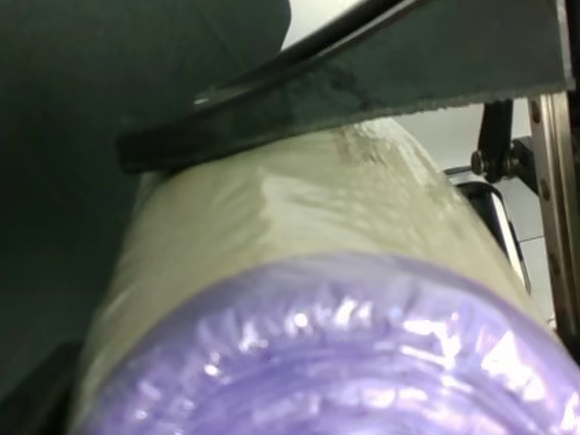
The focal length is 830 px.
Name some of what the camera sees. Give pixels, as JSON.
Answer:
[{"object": "roll", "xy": [298, 271]}]

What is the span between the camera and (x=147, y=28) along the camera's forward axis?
0.51 metres

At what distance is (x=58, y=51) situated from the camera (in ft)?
1.43

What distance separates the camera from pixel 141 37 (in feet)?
1.64

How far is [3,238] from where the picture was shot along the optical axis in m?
0.39

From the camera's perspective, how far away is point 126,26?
0.49 metres

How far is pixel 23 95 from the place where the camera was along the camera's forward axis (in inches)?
16.20
